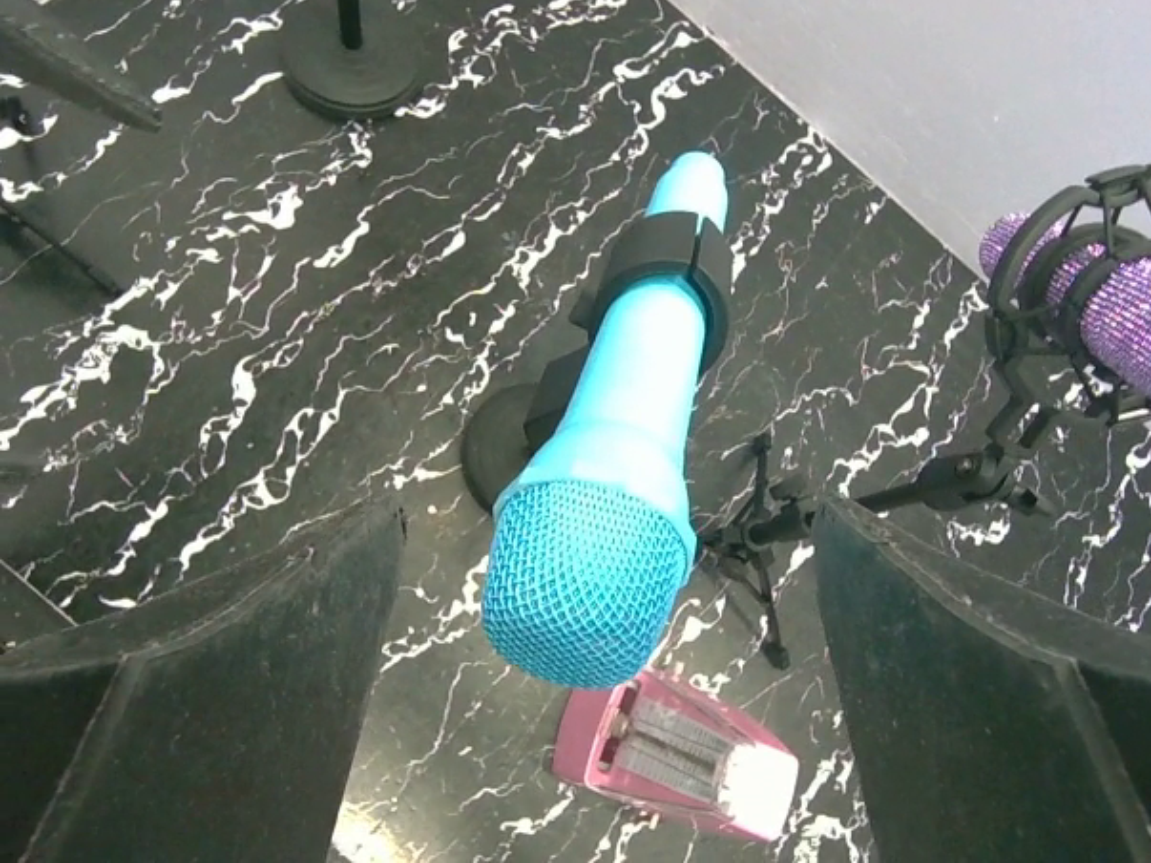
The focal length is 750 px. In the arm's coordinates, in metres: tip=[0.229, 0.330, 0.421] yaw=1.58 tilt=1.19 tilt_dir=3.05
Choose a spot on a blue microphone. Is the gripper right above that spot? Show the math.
Blue microphone: at (592, 556)
Spot straight below the gripper: (592, 521)
Error right in the picture ≈ 0.000 m
Error up in the picture ≈ -0.008 m
Picture right, in the arm's axes = (cos(yaw), sin(yaw)) = (cos(1.58), sin(1.58)) = (-0.009, 1.000)
Picture up, in the arm's axes = (-sin(yaw), cos(yaw)) = (-1.000, -0.009)
Move = error right × picture right + error up × picture up = 0.000 × (-0.009, 1.000) + (-0.008) × (-1.000, -0.009) = (0.008, 0.000) m
Goal = tip + move = (0.229, 0.330) + (0.008, 0.000) = (0.237, 0.330) m
Length of the move = √(0.008² + 0.000²) = 0.008 m
Lined up (within 0.02 m)? 0.008 < 0.02, so yes
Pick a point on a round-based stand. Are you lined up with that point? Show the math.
Round-based stand: at (493, 434)
Spot straight below the gripper: (592, 521)
Error right in the picture ≈ 0.006 m (measured in the arm's xy plane; from this camera angle, the point appears left of the landing spot)
Error up in the picture ≈ 0.126 m
Picture right, in the arm's axes = (cos(yaw), sin(yaw)) = (cos(1.58), sin(1.58)) = (-0.009, 1.000)
Picture up, in the arm's axes = (-sin(yaw), cos(yaw)) = (-1.000, -0.009)
Move = error right × picture right + error up × picture up = 0.006 × (-0.009, 1.000) + 0.126 × (-1.000, -0.009) = (-0.126, 0.005) m
Goal = tip + move = (0.229, 0.330) + (-0.126, 0.005) = (0.103, 0.335) m
Length of the move = √((-0.126)² + 0.005²) = 0.126 m
Lined up (within 0.02 m)? 0.126 ≥ 0.02, so no
